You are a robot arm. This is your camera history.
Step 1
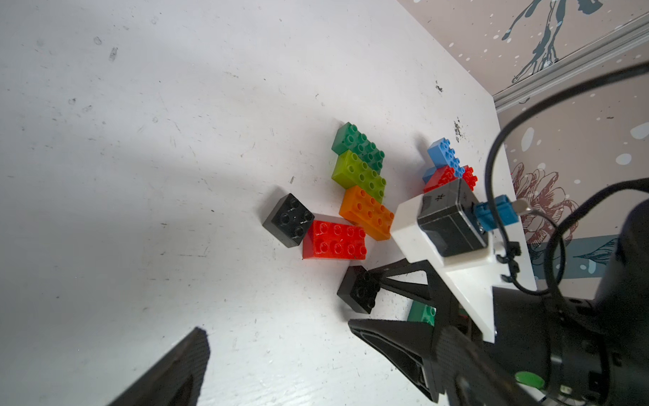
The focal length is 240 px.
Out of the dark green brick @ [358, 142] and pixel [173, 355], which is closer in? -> pixel [173, 355]
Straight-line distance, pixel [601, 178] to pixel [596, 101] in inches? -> approx 7.3 inches
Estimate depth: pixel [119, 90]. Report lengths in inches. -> 6.6 inches, roughly.
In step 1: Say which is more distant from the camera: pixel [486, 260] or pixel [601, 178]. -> Pixel [601, 178] is farther.
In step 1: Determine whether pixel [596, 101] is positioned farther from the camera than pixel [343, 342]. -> Yep
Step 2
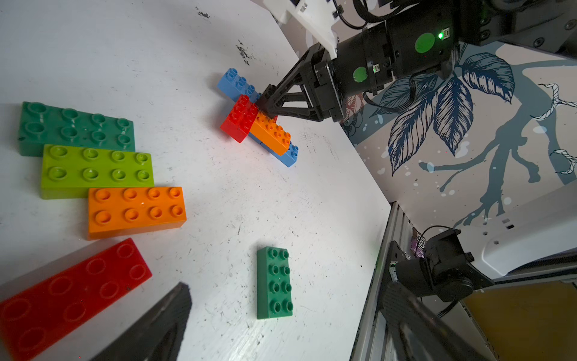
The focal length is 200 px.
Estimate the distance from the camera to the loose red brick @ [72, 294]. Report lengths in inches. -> Maybe 4.6 inches.
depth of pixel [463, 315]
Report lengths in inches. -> Maybe 24.3 inches.
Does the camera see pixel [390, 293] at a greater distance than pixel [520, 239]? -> Nope
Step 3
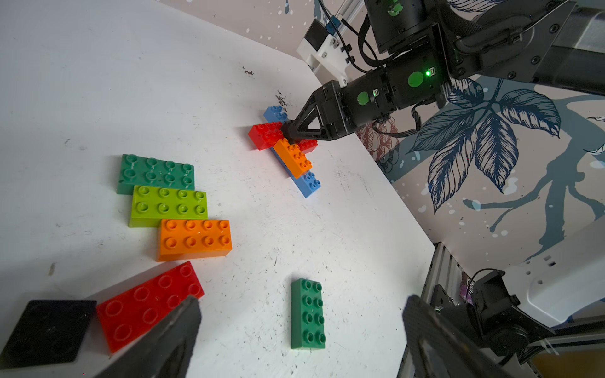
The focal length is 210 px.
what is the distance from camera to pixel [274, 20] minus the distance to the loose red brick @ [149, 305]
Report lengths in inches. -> Something like 17.4 inches.
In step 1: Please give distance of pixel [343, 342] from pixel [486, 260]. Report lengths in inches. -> 6.1 inches or so.
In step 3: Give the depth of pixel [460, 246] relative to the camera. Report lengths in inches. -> I'd say 24.8 inches.
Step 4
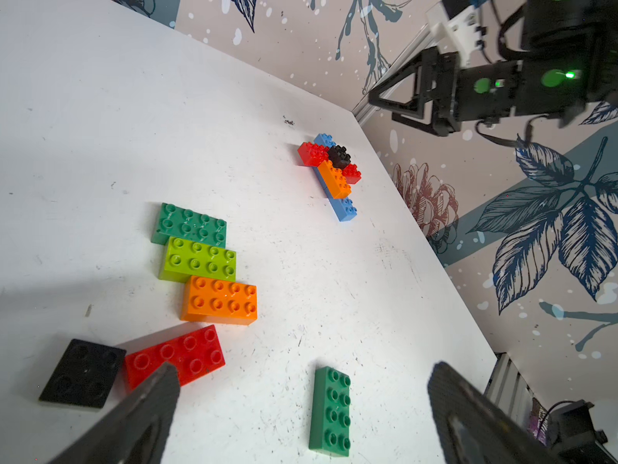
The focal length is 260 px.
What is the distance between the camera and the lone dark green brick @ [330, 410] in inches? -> It's roughly 9.7 inches from the lens.
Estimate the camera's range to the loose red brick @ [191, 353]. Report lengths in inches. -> 7.7 inches, roughly.
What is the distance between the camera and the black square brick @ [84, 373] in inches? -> Its depth is about 6.0 inches.
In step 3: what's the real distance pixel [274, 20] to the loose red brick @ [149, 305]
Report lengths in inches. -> I get 26.9 inches.
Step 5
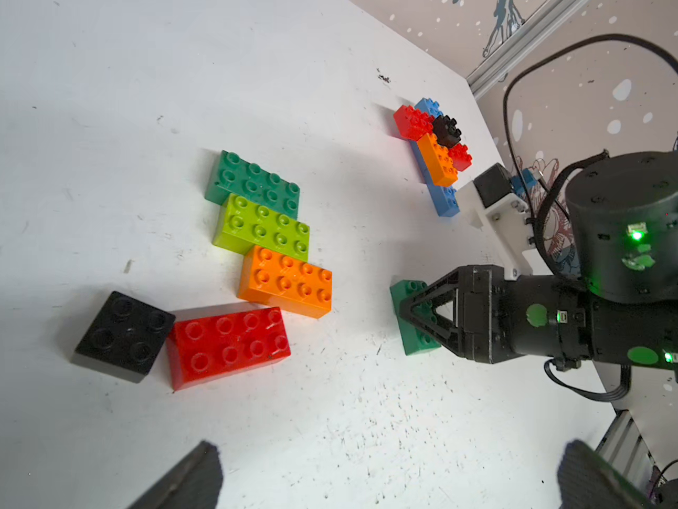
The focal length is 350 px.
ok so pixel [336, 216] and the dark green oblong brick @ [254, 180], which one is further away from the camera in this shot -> Pixel [336, 216] is further away.
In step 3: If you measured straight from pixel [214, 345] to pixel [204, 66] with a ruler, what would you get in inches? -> roughly 15.7 inches
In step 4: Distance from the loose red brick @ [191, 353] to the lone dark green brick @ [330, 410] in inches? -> I get 5.4 inches.
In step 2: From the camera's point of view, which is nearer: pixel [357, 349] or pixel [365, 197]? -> pixel [357, 349]
